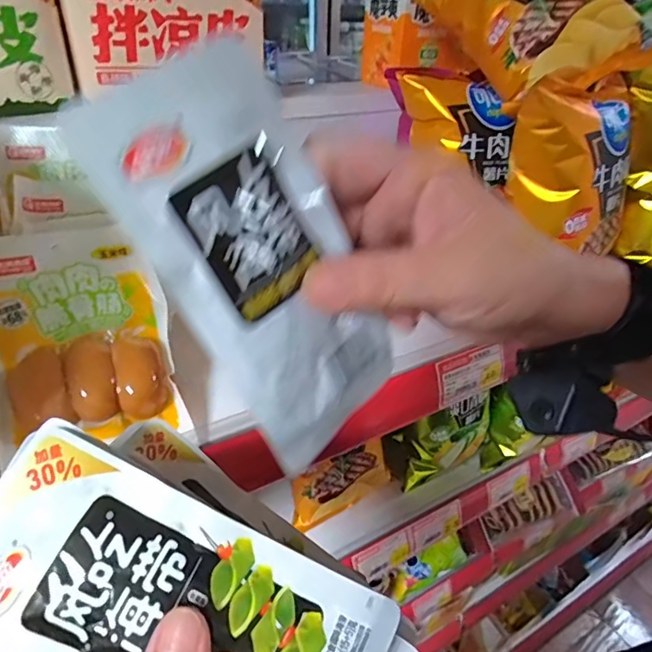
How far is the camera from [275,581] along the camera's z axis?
175 mm

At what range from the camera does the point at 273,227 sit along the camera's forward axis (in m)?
0.17

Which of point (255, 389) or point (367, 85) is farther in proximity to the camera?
point (367, 85)

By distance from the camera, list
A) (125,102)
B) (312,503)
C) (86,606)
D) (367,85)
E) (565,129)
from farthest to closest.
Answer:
(367,85), (312,503), (565,129), (86,606), (125,102)

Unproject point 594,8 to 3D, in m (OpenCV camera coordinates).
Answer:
(0.212, -0.251, 0.385)

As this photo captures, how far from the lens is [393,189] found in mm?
188

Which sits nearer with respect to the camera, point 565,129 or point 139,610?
point 139,610

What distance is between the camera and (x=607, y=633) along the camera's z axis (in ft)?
4.12

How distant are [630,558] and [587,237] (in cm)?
137.9

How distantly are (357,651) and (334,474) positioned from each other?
0.34 m

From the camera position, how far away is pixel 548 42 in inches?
15.32

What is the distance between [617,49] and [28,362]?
49.9 centimetres

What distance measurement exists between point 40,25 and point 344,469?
1.539 ft

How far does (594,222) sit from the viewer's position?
0.41m

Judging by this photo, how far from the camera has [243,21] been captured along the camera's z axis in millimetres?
432

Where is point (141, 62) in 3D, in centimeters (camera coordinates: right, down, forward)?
(-15.3, -21.7, 40.4)

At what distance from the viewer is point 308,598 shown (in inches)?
6.91

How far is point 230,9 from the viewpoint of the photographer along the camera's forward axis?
16.57 inches

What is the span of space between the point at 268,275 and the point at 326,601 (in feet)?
0.39

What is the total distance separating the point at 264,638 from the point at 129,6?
1.441 feet

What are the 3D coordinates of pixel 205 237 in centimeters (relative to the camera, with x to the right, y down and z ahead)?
(-3.8, -2.8, 15.4)

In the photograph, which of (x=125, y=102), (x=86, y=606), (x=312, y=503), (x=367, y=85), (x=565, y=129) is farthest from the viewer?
(x=367, y=85)
